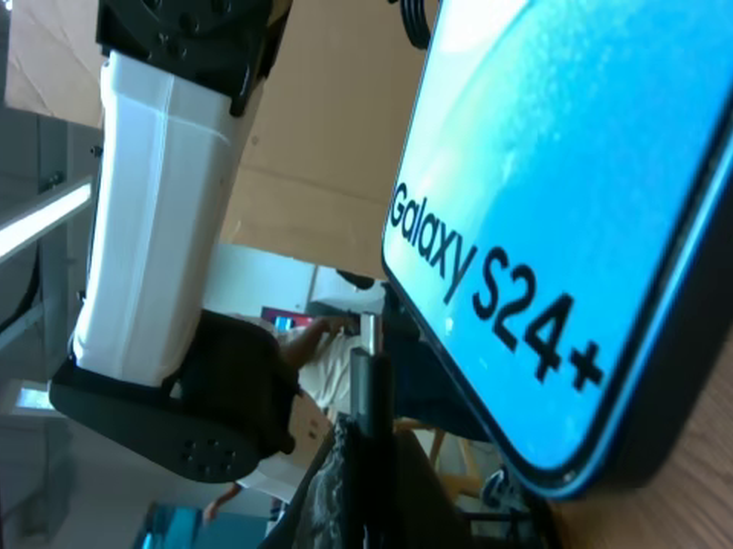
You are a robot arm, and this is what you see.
Depth to the spot at [703, 410], please.
Options: 0.20 meters | 0.35 meters | 0.62 meters
Answer: 0.35 meters
Please verify whether the lens is less than 0.1 meters from the spot at [115, 331].
Options: No | Yes
Answer: No
What's the 3D distance the spot at [16, 340] to the spot at [6, 348]?
Options: 0.04 meters | 0.08 meters | 0.02 meters
Answer: 0.08 meters
How much distance separates the camera from the spot at [406, 449]?
Options: 0.08 meters | 0.17 meters | 0.36 meters | 0.04 meters
Answer: 0.08 meters
Compare the depth of the spot at [16, 340] and the spot at [17, 139]. Which is farther?
Options: the spot at [17, 139] | the spot at [16, 340]
Answer: the spot at [16, 340]
Depth of the spot at [6, 348] from the viewer?
Options: 1.03 meters | 0.53 meters | 3.98 meters | 2.03 meters
Answer: 3.98 meters
Guess how far the spot at [26, 253] is from the lens.
Options: 1.88 meters | 3.85 meters | 16.08 meters | 7.86 meters
Answer: 3.85 meters
